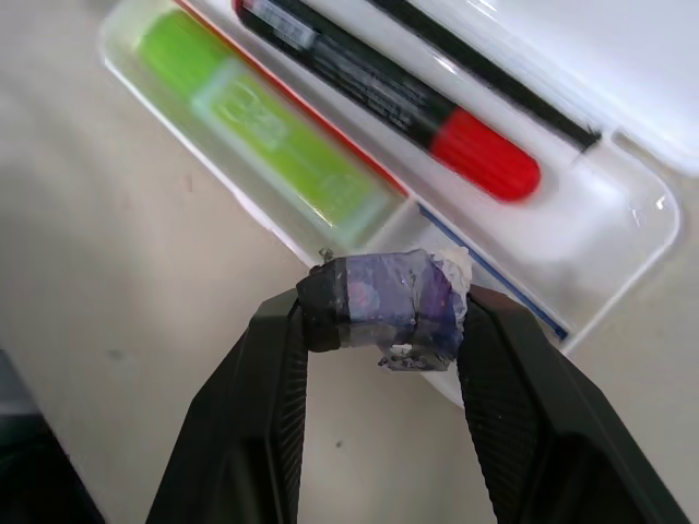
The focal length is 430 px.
[request] Does the lime-green highlighter stretch wider than 0.01 meters?
[reply] Yep.
